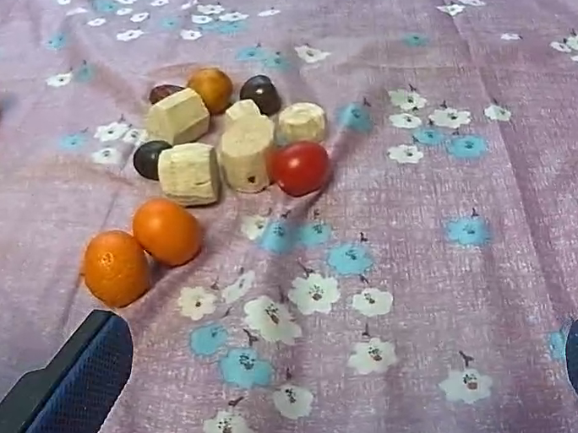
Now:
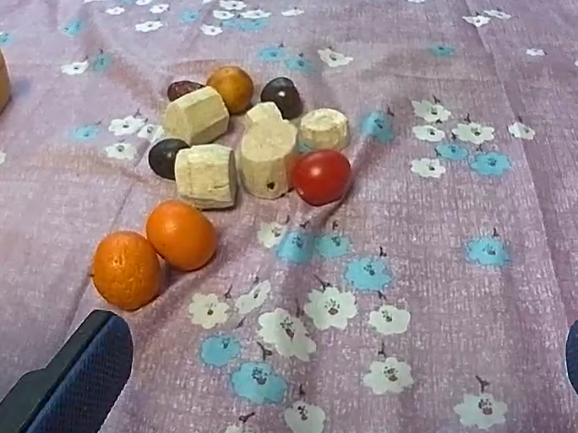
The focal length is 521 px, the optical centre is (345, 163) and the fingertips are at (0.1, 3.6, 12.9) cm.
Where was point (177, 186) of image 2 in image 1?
[161, 185]
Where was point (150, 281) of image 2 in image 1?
[138, 277]
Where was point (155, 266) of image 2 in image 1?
[142, 262]
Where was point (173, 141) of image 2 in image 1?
[156, 143]
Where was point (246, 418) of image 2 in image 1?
[235, 402]
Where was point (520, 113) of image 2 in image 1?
[496, 96]
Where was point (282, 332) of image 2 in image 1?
[267, 318]
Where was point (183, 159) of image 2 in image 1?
[166, 159]
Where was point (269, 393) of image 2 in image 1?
[257, 378]
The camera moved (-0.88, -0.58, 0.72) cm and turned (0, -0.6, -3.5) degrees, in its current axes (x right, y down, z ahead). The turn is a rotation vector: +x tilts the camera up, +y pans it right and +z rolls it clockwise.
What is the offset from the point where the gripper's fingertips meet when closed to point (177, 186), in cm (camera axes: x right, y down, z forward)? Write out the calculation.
In image 1: (161, 185)
Lens distortion: small
With the camera's turn undone = (161, 185) rotated by (0, 0.6, 3.5) degrees = (166, 174)
Parallax in y = 174 - 186 = -12 px
Pixels from centre = 174 - 163 = 11 px
Depth = (focal length * move down - pixels from centre * move ahead) / parallax = (521 * (-0.58) - 11 * 0.72) / (-12) = (-302.18 - 7.92) / (-12) = -310.1 / (-12) = 25.8 cm
Right of the camera ≈ -8.6 cm
Down from the camera ≈ 1.1 cm
Offset = (right, down, depth) - fingertips = (-8.6, 1.1, 25.8) - (0.1, 3.6, 12.9) = (-8.7, -2.5, 12.9) cm
Between the fingers? no
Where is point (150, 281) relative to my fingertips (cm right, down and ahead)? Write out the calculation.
In image 1: (138, 277)
Lens distortion: noticeable, but triangulation still works here
With the camera's turn undone = (138, 277) rotated by (0, 0.6, 3.5) degrees = (138, 264)
Parallax in y = 264 - 281 = -17 px
Pixels from centre = 264 - 163 = 101 px
Depth = (focal length * move down - pixels from centre * move ahead) / parallax = (521 * (-0.58) - 101 * 0.72) / (-17) = (-302.18 - 72.72) / (-17) = -374.9 / (-17) = 22.1 cm
Right of the camera ≈ -8.9 cm
Down from the camera ≈ 5.4 cm
Offset = (right, down, depth) - fingertips = (-8.9, 5.4, 22.1) - (0.1, 3.6, 12.9) = (-9.0, 1.8, 9.2) cm
Between the fingers? no
